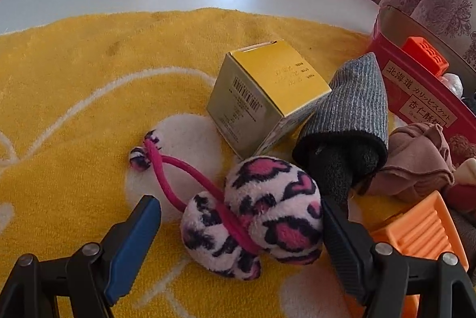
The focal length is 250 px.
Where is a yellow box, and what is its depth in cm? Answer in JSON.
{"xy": [266, 93], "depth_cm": 11.3}
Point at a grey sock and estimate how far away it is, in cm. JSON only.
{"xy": [351, 117], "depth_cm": 12.7}
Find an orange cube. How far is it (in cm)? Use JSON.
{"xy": [419, 232], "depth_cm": 8.7}
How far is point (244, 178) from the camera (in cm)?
10.5
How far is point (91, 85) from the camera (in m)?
0.16
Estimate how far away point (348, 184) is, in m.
0.11
